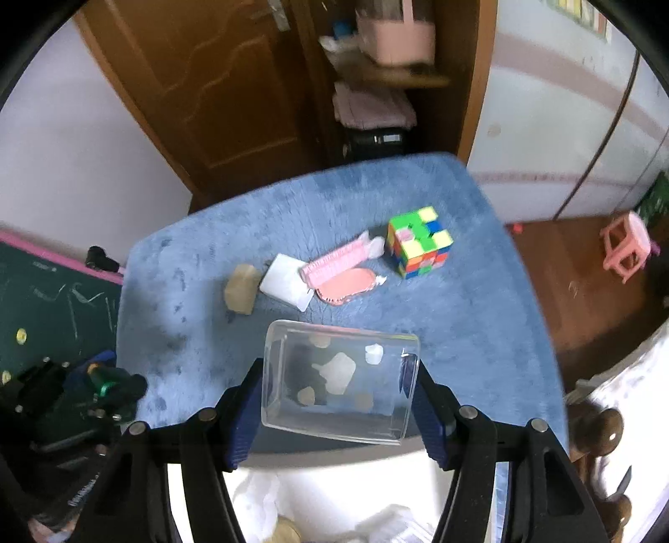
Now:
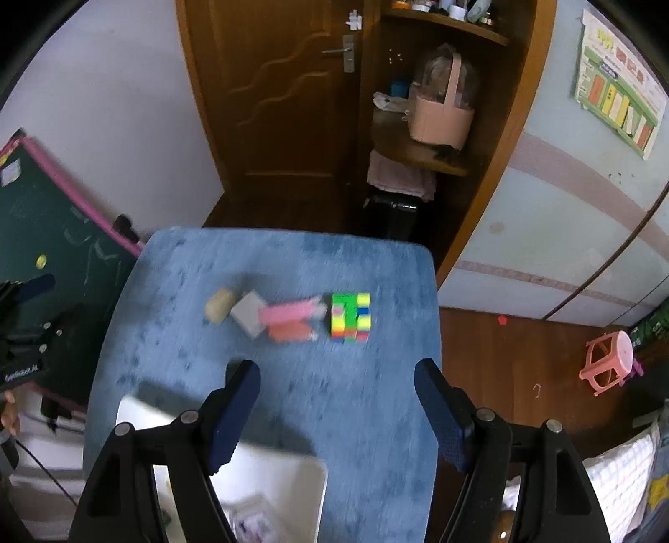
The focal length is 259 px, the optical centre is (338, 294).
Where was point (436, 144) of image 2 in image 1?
[407, 64]
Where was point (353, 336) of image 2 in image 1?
[431, 262]
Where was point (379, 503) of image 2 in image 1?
hidden
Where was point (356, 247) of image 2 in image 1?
[379, 170]
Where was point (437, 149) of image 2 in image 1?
[410, 68]
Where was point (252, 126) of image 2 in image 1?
[199, 117]
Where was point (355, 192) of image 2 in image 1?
[323, 149]
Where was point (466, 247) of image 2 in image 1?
[471, 158]
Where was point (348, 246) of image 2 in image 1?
[370, 172]
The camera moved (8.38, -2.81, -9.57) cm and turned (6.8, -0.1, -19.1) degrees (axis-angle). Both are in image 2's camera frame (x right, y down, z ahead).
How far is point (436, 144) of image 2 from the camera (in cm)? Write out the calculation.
Match in image 1: (407, 64)
Lens distortion: too large to triangulate
Estimated depth ≈ 63.9 cm
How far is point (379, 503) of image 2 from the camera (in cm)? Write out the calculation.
Match in image 1: hidden, so can't triangulate
Estimated depth ≈ 27.2 cm
